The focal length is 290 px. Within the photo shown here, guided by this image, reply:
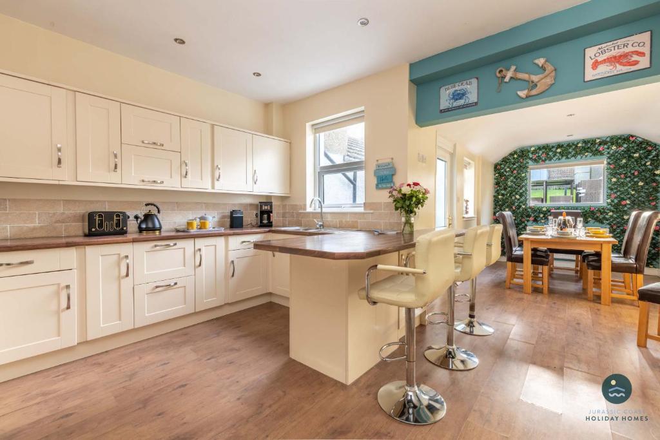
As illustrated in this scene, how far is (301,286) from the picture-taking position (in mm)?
2080

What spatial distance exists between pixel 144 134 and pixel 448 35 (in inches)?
116

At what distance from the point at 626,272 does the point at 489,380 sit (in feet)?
10.0

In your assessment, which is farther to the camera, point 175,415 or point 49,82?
point 49,82

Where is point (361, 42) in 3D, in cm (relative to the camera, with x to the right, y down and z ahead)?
(28, -161, 259)

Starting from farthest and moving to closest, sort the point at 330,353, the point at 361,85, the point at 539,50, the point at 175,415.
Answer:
1. the point at 361,85
2. the point at 539,50
3. the point at 330,353
4. the point at 175,415

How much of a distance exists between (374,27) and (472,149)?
3.90 metres

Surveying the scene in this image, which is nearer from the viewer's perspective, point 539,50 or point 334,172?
point 539,50

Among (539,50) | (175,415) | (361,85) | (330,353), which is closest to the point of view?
(175,415)

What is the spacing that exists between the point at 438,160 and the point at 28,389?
4.94 m

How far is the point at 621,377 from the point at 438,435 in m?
1.45

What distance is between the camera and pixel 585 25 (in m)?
2.11

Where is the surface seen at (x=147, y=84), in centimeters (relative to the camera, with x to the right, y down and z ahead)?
(-192, -144, 301)

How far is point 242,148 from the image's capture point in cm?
352

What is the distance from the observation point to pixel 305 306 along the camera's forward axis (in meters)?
2.06

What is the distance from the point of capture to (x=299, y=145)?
158 inches

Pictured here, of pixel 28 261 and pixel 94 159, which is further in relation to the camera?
pixel 94 159

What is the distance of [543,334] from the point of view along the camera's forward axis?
8.41 ft

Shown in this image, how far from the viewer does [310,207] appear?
395cm

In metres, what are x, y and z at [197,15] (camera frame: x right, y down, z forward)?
(-1.04, -1.61, 2.25)

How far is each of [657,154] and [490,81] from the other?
195 inches

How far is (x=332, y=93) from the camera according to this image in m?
3.60

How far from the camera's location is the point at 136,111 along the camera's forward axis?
8.77 feet
